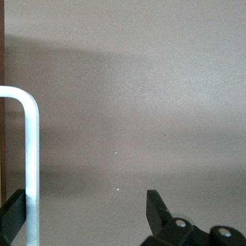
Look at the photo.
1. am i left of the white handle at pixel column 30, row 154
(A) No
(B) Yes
A
